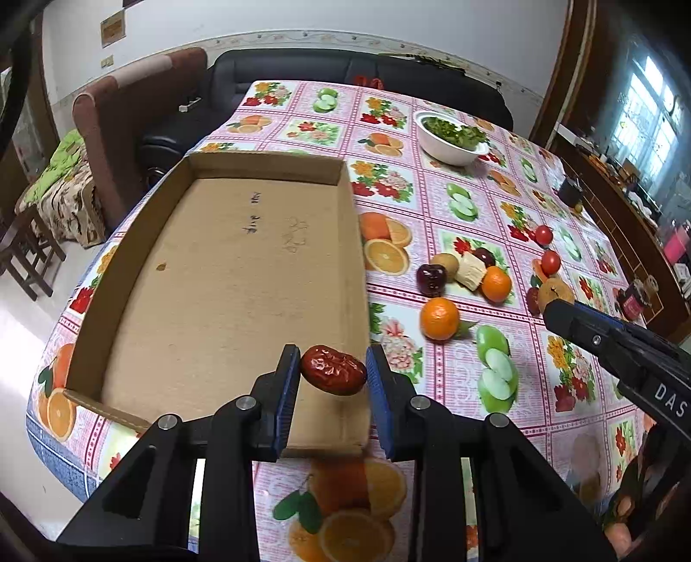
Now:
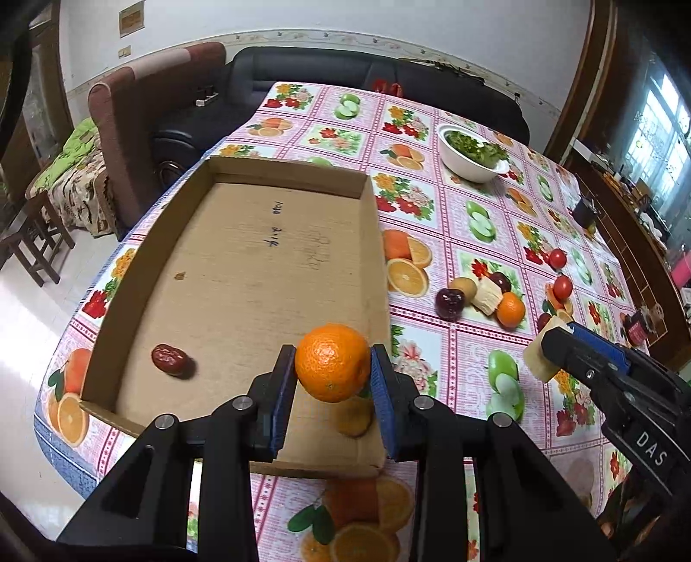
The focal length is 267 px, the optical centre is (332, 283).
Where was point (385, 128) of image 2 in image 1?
[362, 118]
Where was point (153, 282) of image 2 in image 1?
[136, 274]
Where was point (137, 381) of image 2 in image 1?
[121, 370]
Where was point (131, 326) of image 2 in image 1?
[115, 317]
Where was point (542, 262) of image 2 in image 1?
[528, 239]
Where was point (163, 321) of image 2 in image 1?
[146, 311]
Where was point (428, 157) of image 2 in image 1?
[407, 144]
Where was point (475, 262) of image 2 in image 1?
[457, 240]
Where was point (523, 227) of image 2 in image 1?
[506, 206]
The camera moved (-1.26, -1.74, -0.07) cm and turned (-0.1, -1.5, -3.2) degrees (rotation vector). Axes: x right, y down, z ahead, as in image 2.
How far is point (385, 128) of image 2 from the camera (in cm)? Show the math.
Match in image 1: (362, 118)
Lens distortion: too large to triangulate
Depth ~ 44.7 cm
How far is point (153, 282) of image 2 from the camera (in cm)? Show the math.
Match in image 1: (136, 274)
Lens distortion: too large to triangulate
Depth ~ 20.5 cm
